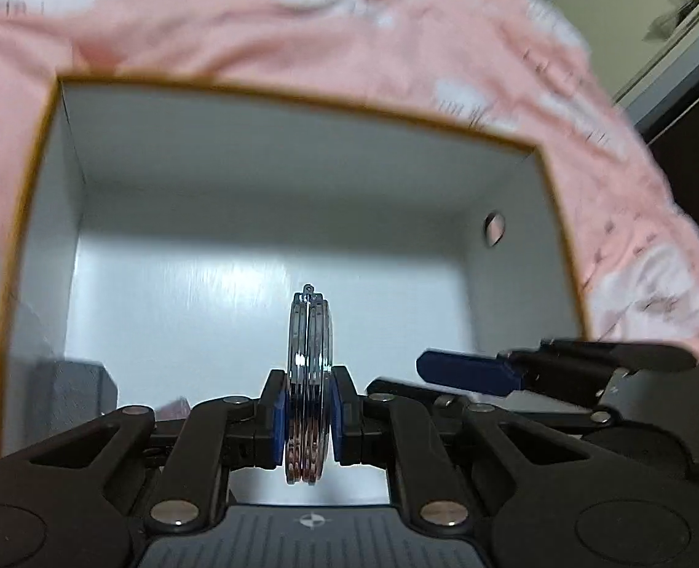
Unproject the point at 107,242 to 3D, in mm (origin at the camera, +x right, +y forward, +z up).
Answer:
(-161, 277, 27)

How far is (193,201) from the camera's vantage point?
1.008 ft

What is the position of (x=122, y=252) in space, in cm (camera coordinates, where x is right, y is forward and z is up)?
(-15.1, 27.8, 2.1)

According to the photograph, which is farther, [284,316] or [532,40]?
[532,40]

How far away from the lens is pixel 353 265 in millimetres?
334

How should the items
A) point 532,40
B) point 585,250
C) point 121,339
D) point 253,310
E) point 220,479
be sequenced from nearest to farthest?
point 220,479
point 121,339
point 253,310
point 585,250
point 532,40

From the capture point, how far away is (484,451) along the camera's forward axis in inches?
3.32

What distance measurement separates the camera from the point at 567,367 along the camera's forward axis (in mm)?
188

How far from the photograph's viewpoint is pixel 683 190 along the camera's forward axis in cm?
169.1

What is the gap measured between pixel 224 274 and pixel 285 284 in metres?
0.042

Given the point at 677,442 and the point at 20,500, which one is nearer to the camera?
the point at 20,500

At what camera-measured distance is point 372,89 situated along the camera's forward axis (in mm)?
453

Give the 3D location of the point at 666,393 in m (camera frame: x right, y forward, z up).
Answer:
(0.127, 0.146, -0.044)

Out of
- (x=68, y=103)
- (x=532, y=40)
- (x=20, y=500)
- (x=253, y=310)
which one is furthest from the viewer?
(x=532, y=40)

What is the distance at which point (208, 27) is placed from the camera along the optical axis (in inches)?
14.18

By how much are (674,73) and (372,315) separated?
2142mm

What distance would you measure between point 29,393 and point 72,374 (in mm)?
25

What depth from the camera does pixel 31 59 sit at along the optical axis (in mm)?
253

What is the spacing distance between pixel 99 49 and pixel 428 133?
0.923 feet

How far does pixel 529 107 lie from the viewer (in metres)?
0.663

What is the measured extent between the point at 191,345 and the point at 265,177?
0.120m

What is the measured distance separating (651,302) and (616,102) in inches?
77.23

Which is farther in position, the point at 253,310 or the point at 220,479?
the point at 253,310
